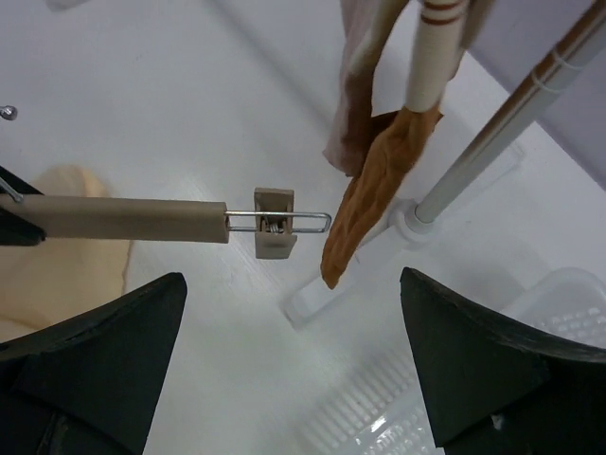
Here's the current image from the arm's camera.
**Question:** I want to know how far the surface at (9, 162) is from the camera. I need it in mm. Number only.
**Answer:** 443

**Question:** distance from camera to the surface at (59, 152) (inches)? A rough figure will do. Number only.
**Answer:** 18

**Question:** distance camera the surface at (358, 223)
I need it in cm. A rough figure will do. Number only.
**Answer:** 20

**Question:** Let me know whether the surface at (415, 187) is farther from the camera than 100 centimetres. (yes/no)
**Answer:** No.

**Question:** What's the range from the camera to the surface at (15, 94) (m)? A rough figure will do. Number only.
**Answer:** 0.47

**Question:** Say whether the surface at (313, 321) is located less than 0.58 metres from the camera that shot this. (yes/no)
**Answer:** Yes.

